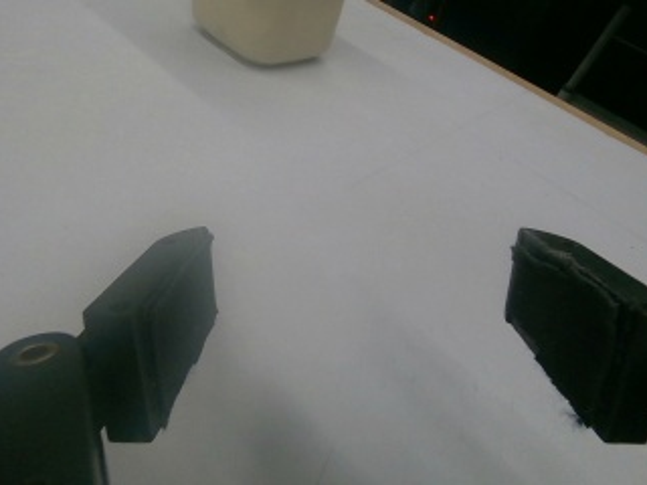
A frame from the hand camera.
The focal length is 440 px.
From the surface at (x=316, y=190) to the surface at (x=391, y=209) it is 0.038 metres.
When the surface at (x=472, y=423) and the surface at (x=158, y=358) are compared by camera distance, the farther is the surface at (x=472, y=423).
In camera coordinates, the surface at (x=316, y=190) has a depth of 0.212 metres.
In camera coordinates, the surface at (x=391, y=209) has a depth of 0.217 metres.
